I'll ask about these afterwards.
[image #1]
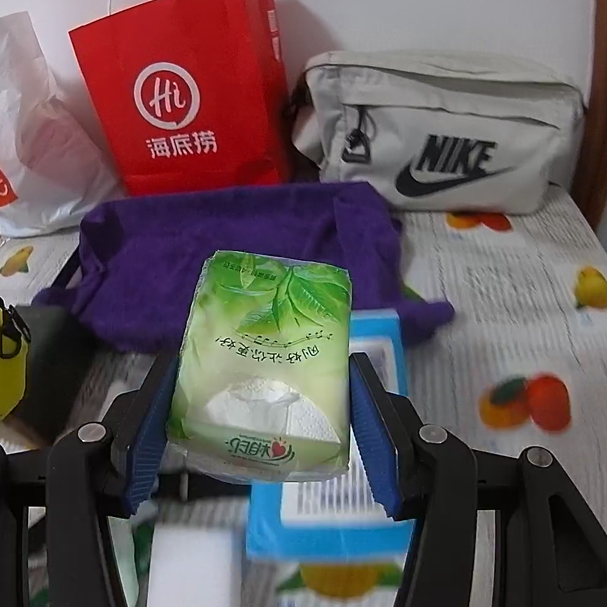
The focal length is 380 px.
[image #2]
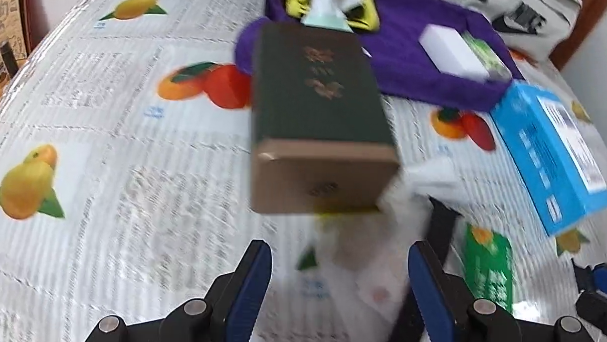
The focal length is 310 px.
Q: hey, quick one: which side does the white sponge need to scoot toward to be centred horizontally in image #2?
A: left
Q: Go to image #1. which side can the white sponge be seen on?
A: left
